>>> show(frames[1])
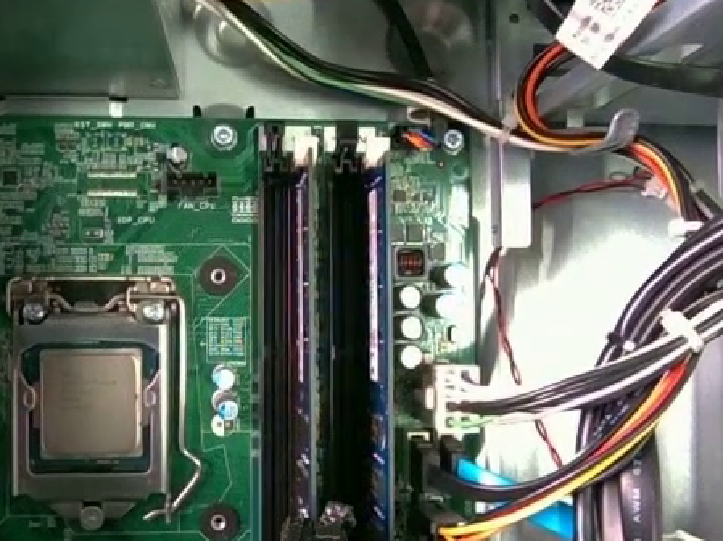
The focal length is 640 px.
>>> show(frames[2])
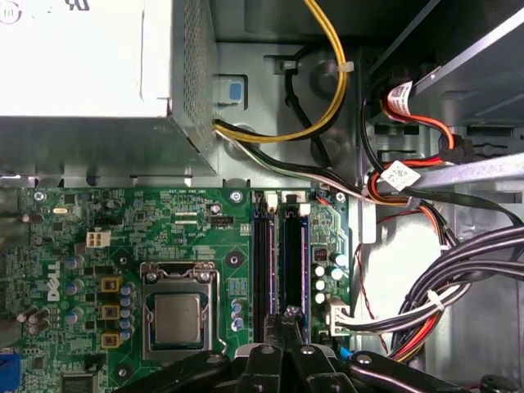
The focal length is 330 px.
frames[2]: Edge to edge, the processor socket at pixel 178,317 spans 3.0cm.
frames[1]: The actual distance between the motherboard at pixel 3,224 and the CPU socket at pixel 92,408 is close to 6.2cm.
